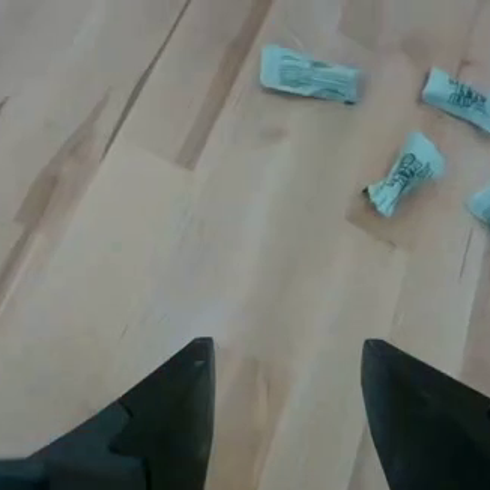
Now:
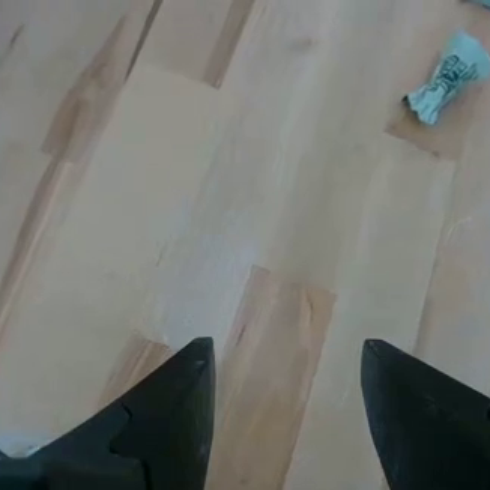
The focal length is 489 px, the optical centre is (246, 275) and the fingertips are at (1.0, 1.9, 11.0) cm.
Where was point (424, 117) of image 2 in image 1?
[382, 209]
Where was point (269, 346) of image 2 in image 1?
[227, 422]
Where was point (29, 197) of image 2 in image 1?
out of view
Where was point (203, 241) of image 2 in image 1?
[168, 316]
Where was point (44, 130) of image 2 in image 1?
[18, 201]
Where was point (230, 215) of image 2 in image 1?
[195, 293]
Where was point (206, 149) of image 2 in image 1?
[176, 228]
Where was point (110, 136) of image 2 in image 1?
[84, 210]
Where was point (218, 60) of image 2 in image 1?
[193, 144]
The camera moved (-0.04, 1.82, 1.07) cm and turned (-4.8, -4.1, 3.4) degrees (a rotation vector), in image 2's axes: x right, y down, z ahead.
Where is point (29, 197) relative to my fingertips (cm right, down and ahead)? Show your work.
In image 1: out of view, so can't triangulate
Depth: about 21.6 cm
Right of the camera = (x - centre x) * depth / focal length = (29 - 246) * 21.6 / 489 = -9.6 cm
Down from the camera = (y - centre y) * depth / focal length = (197 - 275) * 21.6 / 489 = -3.4 cm
Offset = (right, down, depth) - fingertips = (-9.6, -3.4, 21.6) - (1.0, 1.9, 11.0) = (-10.6, -5.3, 10.6) cm
Between the fingers? no
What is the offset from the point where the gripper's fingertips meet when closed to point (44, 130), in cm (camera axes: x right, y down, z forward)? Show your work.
In image 1: (18, 201)
Lens distortion: small
Without the rotation = (18, 201) rotated by (4.8, 4.1, -3.4) degrees = (51, 174)
Disparity in y = 174 - 130 = 44 px
Pixels from centre = 174 - 275 = -101 px
Depth = (focal length * move down - pixels from centre * move ahead) / disparity = (489 * 1.82 - (-101) * 1.07) / 44 = (889.98 - (-108.07)) / 44 = 998.05 / 44 = 22.7 cm
Right of the camera = (x - centre x) * depth / focal length = (44 - 246) * 22.7 / 489 = -9.4 cm
Down from the camera = (y - centre y) * depth / focal length = (130 - 275) * 22.7 / 489 = -6.7 cm
Offset = (right, down, depth) - fingertips = (-9.4, -6.7, 22.7) - (1.0, 1.9, 11.0) = (-10.4, -8.6, 11.7) cm
Between the fingers? no
